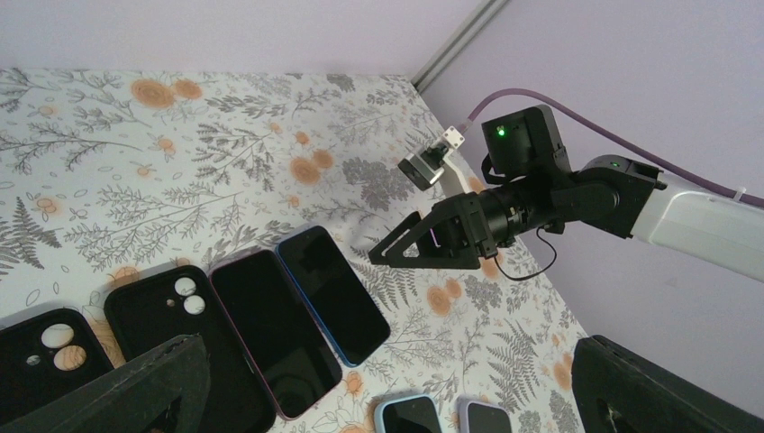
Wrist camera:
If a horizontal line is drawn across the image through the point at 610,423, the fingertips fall above it.
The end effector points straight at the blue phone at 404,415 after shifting 1.7 cm right and 26.9 cm down.
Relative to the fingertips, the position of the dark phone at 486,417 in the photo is lower.
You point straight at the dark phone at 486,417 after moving 11.3 cm right and 32.5 cm down.
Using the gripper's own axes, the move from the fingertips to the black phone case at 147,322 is 18.5 cm left, 12.8 cm down and 16.0 cm forward.
